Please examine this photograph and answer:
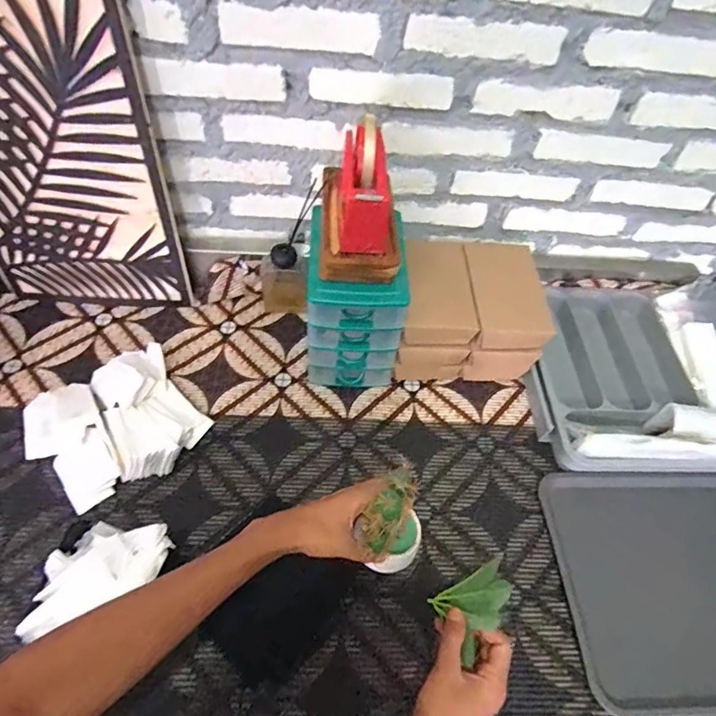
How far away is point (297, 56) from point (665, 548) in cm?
85.1

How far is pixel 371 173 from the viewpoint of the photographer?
597mm

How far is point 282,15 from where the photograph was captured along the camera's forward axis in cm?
55.8

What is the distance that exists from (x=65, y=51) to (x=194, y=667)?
0.730 m

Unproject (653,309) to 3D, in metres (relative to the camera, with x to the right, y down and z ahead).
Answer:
(0.546, -0.089, 0.876)

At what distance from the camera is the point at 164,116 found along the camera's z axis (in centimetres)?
65.6

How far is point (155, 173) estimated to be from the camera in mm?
675

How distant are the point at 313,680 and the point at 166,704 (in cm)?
16.0

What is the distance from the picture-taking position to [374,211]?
1.891 feet

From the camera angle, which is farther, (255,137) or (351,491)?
(255,137)

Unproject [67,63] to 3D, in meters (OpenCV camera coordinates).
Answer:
(-0.348, -0.353, 0.570)

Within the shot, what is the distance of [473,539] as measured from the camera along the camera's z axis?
649 millimetres

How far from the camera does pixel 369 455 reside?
709mm

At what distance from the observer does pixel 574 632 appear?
0.580 m

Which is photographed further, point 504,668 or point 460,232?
point 460,232

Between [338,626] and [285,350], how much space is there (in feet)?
1.408

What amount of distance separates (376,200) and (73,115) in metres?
0.418

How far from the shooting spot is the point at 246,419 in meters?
0.734

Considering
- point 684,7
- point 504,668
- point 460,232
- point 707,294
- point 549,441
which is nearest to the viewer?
point 504,668

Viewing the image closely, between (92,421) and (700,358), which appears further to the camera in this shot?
(700,358)

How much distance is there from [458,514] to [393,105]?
0.573 meters

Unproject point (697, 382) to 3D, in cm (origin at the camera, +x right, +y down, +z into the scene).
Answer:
(54.9, 4.0, 76.8)

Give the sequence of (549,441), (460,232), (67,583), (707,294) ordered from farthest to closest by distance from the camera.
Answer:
(707,294) > (460,232) > (549,441) > (67,583)
